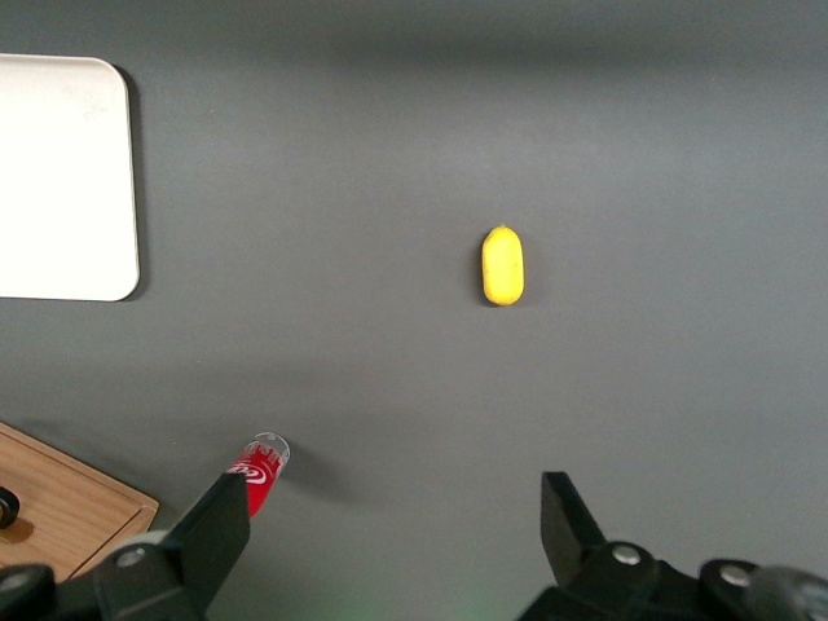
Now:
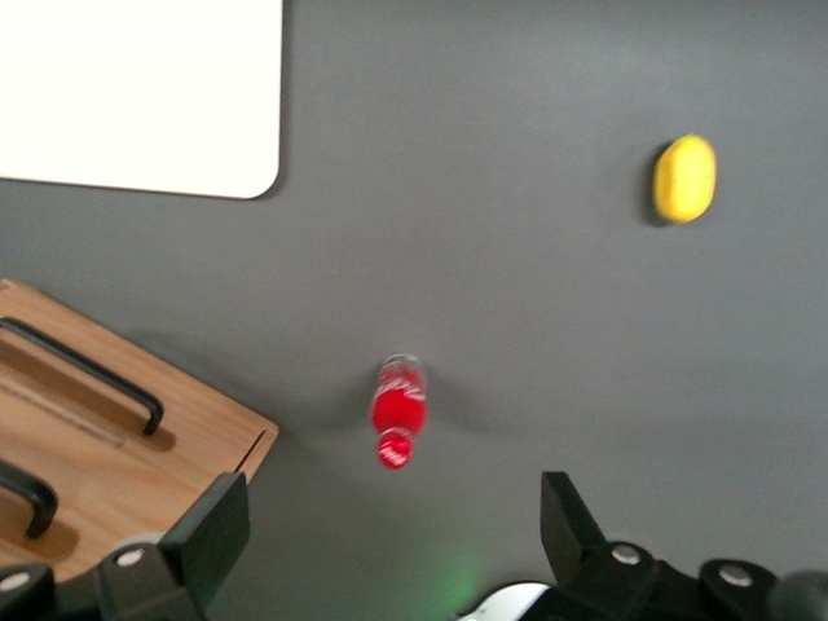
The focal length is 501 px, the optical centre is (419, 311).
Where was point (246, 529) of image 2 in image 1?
on the gripper
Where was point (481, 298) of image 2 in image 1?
[335, 378]
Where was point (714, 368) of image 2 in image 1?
[565, 433]
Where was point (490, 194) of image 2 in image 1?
[332, 286]
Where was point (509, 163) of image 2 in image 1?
[346, 257]
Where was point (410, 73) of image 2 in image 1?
[249, 184]
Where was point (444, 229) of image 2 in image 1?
[294, 319]
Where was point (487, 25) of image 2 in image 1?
[313, 139]
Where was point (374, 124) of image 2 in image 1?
[221, 231]
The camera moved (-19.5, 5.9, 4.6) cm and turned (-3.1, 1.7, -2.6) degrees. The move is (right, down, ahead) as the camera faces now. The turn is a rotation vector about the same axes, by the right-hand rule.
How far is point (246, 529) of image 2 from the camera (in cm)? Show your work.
Match in image 1: it moves with the camera, so can't triangulate
Depth ≈ 13.7 cm
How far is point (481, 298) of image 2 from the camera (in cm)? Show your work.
Match in image 1: (335, 378)
Lens distortion: small
Without the rotation = (335, 378) rotated by (3.1, -1.7, 2.6) degrees = (318, 347)
Disparity in x = 318 − 481 = -163 px
Pixels from centre = 318 − 419 = -101 px
Depth = (focal length × move right − pixels from centre × move ahead) ÷ disparity = (501 × (-19.5) − (-101) × 4.6) ÷ (-163) = (-9769.5 − (-464.6)) ÷ (-163) = -9304.9 ÷ (-163) = 57.1 cm
